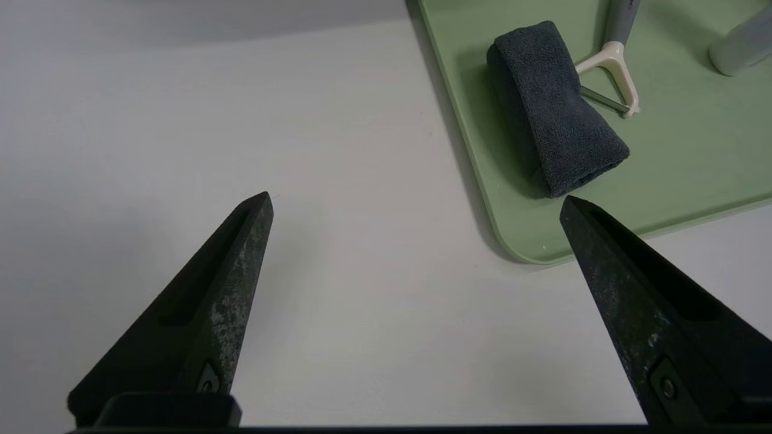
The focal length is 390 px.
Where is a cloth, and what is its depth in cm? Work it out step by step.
Location: (555, 108)
Edges: (507, 130), (582, 87)
Span in pixels = √((582 − 507)² + (130 − 87)²) = 86 px
Physical span ≈ 6.1 cm
Depth = focal length × physical span / span in pixels = 390 × 6.1 / 86 = 27.7 cm
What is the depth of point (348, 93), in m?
0.300
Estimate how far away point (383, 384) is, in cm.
25.0
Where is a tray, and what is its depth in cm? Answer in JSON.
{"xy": [693, 181], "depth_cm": 32.5}
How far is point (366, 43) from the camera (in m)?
0.315
